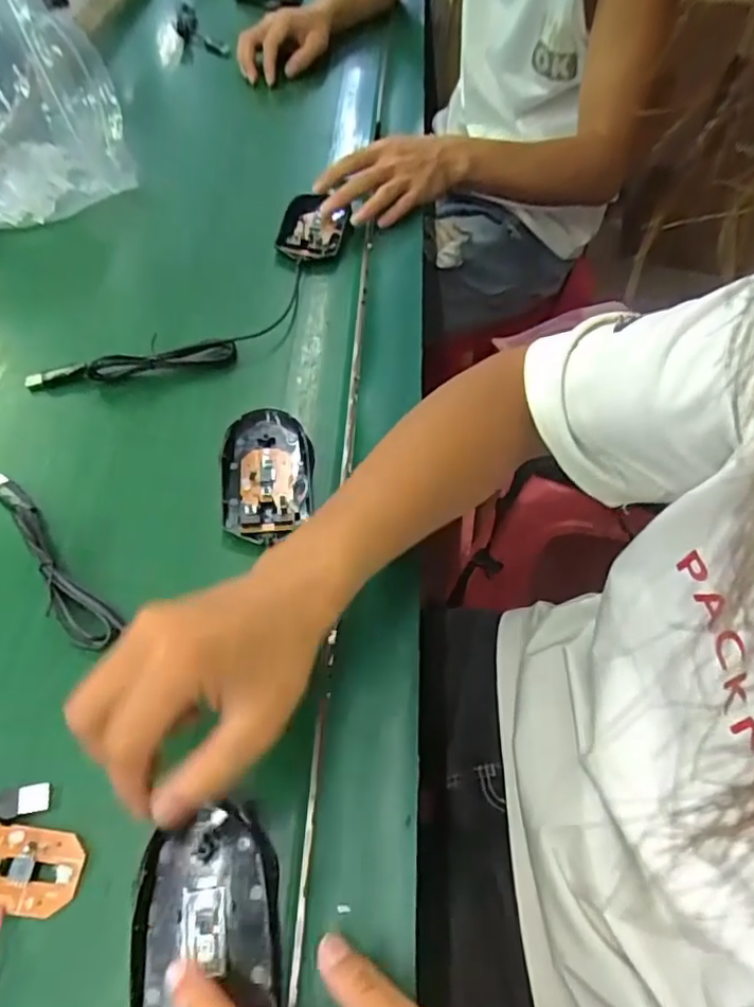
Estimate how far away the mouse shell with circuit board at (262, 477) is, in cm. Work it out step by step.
Edges: (267, 408), (267, 547)
Physical span ≈ 9.8 cm
Apparent span = 547 − 408 = 139 px
Focal length ≈ 620 px
Depth = focal length × physical span ÷ apparent span = 620 × 9.8 ÷ 139 = 43.7 cm
